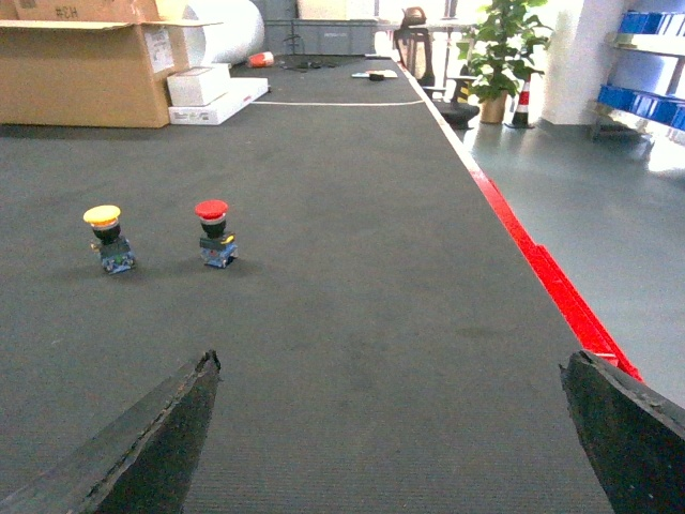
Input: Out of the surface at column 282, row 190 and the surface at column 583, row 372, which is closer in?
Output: surface at column 583, row 372
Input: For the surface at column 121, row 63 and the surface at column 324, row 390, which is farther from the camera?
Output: surface at column 121, row 63
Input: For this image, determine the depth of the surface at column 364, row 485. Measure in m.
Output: 0.306
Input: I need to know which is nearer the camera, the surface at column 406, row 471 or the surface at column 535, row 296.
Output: surface at column 406, row 471
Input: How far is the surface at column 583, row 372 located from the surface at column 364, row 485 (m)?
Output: 0.254
